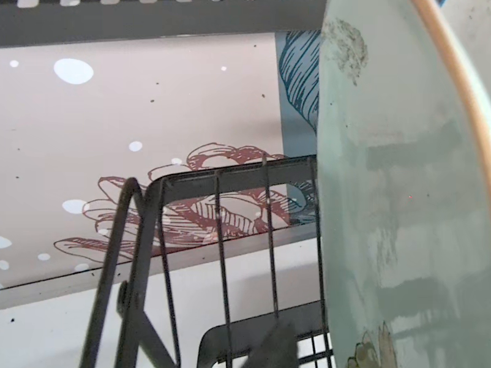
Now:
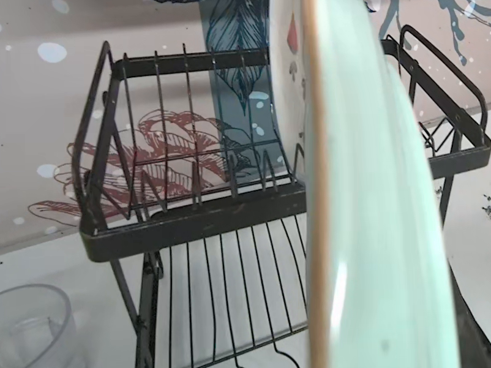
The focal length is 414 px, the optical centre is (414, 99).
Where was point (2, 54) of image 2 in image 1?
[7, 71]
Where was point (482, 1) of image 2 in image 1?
out of view
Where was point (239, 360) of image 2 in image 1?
out of view
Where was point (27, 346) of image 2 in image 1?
out of view
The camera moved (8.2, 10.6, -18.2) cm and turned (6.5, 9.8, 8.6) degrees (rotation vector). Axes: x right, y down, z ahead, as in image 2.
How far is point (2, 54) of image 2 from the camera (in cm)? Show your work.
In image 1: (7, 71)
Lens distortion: small
Corrected for the turn = (7, 71) rotated by (-6.5, -9.8, -8.6) degrees = (-162, 199)
Shift in x = -162 - 2 = -164 px
Pixels from centre = -162 - 414 = -576 px
Depth = (focal length * move right - pixels from centre * move ahead) / shift = (414 * 8.2 - (-576) * (-18.2)) / (-164) = (3394.8 - 10483.2) / (-164) = -7088.4 / (-164) = 43.2 cm
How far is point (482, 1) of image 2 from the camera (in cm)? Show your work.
In image 1: out of view, so can't triangulate
Depth: about 77.5 cm
